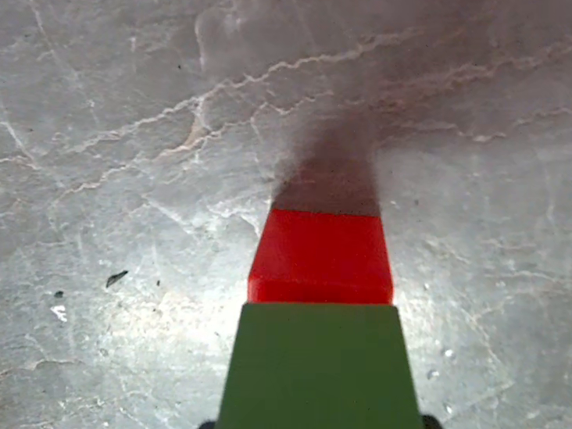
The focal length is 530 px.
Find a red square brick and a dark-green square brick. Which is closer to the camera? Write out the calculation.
Red square brick: at (321, 258), depth ≈ 12.7 cm
Dark-green square brick: at (321, 387), depth ≈ 8.8 cm
Compare the depths: 8.8 < 12.7
Closer to the camera: dark-green square brick
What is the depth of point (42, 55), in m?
0.14
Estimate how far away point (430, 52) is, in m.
0.14
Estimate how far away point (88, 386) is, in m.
0.17
